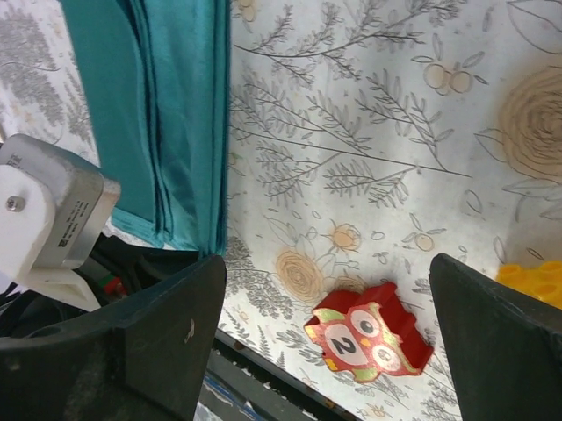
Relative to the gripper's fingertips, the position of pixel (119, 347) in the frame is lower.
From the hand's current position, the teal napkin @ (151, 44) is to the left.
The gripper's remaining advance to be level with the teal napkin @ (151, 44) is 151 mm.
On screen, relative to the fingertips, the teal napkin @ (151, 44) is higher.
